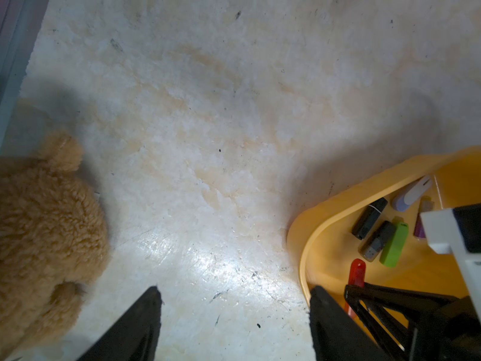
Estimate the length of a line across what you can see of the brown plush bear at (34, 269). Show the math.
Real size ≈ 14.7 cm
Opposite edges: (34, 156), (34, 345)
Size in the image = 345 − 156 = 189 px
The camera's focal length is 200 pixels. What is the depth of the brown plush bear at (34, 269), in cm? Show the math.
Depth = focal length × real size / size in the image = 200 × 14.7 / 189 = 15.6 cm
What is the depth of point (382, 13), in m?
0.235
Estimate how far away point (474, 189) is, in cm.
22.7
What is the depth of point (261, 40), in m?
0.220
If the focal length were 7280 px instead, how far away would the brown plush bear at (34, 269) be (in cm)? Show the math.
Depth = focal length × real size / size in the image = 7280 × 14.7 / 189 = 566.2 cm
